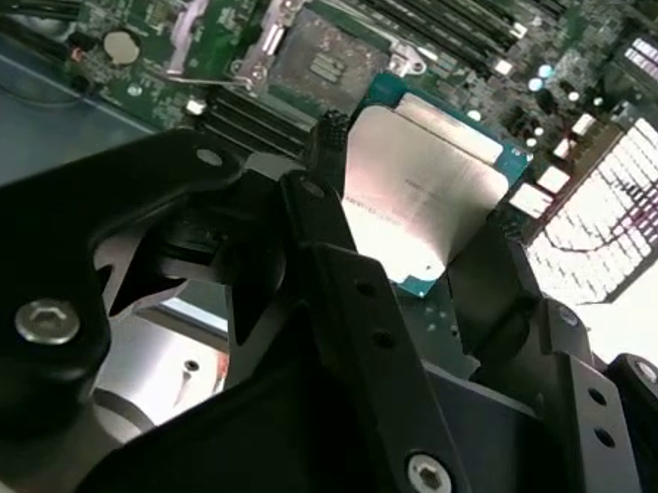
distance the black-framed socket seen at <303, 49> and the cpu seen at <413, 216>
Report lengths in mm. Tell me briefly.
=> My estimate is 228 millimetres.
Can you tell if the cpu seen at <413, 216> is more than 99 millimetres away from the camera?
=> Yes
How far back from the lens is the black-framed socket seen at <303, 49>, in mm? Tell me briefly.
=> Approximately 346 millimetres.
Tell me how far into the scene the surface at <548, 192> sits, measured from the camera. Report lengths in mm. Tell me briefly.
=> It's roughly 353 millimetres from the lens.
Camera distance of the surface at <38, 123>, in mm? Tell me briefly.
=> Roughly 331 millimetres from the viewpoint.
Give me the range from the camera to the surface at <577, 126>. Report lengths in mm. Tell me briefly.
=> It's 343 millimetres away.
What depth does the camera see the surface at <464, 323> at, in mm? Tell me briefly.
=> That's 140 millimetres.
